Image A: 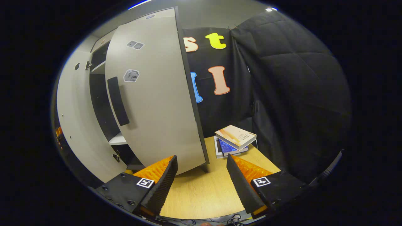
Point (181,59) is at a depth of 27.1 centimetres.
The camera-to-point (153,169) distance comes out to 9.4 centimetres.
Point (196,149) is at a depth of 37.5 centimetres.
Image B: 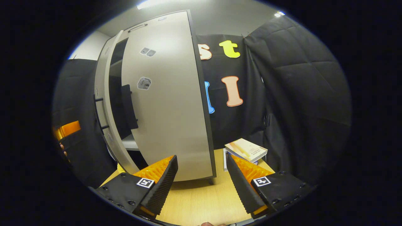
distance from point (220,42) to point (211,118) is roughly 91.6 centimetres
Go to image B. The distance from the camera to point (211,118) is 80.6 centimetres.
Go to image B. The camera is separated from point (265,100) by 79.5 centimetres.
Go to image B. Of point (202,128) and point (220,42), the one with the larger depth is point (220,42).
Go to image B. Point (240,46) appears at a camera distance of 79.4 centimetres.
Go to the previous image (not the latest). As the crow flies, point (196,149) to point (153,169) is 29.5 centimetres.
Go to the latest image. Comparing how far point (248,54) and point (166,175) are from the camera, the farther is point (248,54).
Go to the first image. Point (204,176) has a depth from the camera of 43.0 centimetres.
